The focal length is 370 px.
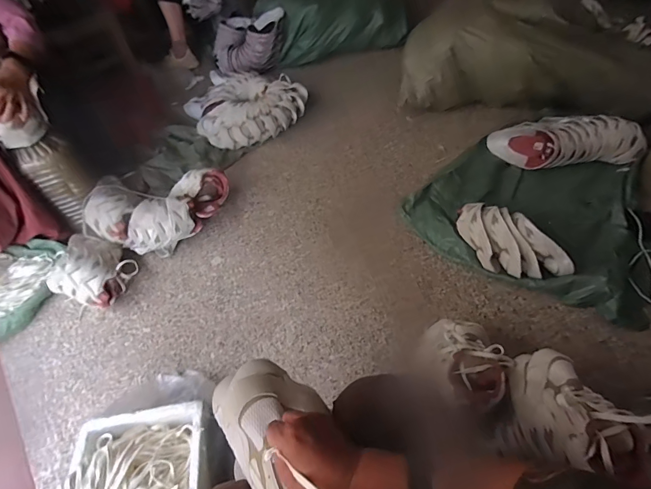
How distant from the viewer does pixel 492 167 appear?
124.0 centimetres

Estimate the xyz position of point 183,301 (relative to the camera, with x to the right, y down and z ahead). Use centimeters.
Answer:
(-42.5, 17.1, 110.8)

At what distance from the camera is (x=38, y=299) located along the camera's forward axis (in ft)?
3.704

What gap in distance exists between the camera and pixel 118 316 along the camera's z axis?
3.618 ft

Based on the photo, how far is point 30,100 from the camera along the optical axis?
1.084m

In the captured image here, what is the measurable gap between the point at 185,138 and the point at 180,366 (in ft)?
3.209

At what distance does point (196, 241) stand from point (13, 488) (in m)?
0.757

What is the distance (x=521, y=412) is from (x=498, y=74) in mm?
1247

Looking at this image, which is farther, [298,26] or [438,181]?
[298,26]

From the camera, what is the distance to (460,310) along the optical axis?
1024 mm

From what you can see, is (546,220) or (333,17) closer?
(546,220)

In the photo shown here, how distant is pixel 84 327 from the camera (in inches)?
42.82

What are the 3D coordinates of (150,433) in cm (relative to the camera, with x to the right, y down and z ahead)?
(-37.1, 39.9, 78.2)

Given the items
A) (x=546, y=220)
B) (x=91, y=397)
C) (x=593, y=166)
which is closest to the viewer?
(x=91, y=397)

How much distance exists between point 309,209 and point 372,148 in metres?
0.388

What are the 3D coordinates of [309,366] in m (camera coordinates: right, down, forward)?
(-0.043, 0.319, 0.968)

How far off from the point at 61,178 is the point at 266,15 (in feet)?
4.149

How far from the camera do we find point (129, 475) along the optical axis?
0.702 metres

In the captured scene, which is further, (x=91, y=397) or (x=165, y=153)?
(x=165, y=153)

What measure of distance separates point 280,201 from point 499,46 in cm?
98.7

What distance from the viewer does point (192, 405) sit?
76.1 cm

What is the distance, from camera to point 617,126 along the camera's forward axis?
120.9 cm

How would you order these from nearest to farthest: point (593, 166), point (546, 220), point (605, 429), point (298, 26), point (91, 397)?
1. point (605, 429)
2. point (91, 397)
3. point (546, 220)
4. point (593, 166)
5. point (298, 26)
